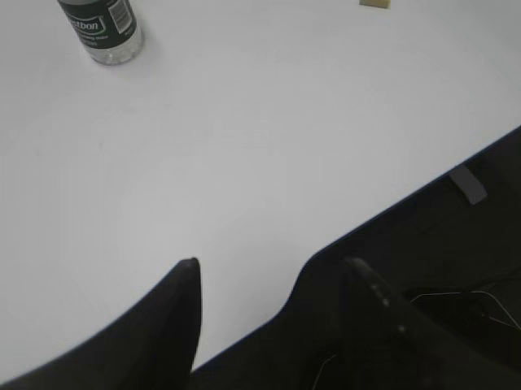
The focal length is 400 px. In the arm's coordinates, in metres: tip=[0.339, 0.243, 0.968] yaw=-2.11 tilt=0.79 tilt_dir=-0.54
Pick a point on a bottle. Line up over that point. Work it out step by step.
Bottle: at (106, 26)
Spot straight below the gripper: (261, 354)
Gap right in the picture ~ -0.145 m
Gap up in the picture ~ 0.258 m
Picture right, in the arm's axes = (cos(yaw), sin(yaw)) = (cos(-2.11), sin(-2.11)) = (-0.513, -0.858)
Picture up, in the arm's axes = (-sin(yaw), cos(yaw)) = (0.858, -0.513)
Move = gap right * picture right + gap up * picture up = -0.145 * (-0.513, -0.858) + 0.258 * (0.858, -0.513) = (0.296, -0.008) m
New position = tip + move = (0.339, 0.243) + (0.296, -0.008) = (0.635, 0.235) m
Length of the move = sqrt(0.296**2 + (-0.008)**2) = 0.296 m
Lined up already (within 0.02 m)? 0.296 >= 0.02, so no
